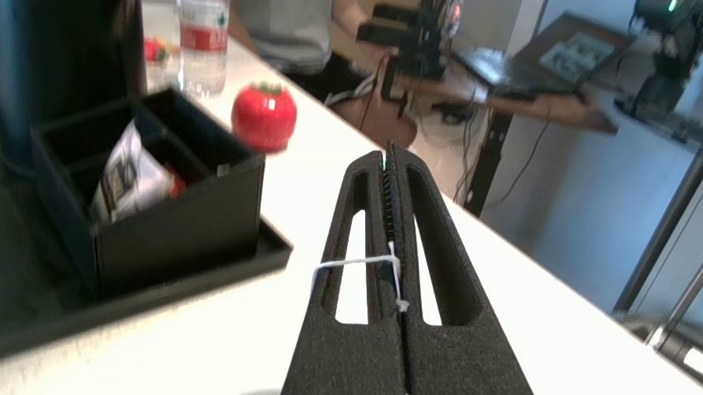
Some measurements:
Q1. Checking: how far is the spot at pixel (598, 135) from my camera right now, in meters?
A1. 1.491

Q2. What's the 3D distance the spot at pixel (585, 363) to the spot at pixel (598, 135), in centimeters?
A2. 130.3

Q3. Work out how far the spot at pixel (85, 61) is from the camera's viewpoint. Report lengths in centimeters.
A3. 41.1

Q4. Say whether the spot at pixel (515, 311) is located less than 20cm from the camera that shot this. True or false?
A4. False.

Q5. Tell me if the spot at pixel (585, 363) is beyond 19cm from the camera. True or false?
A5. True.

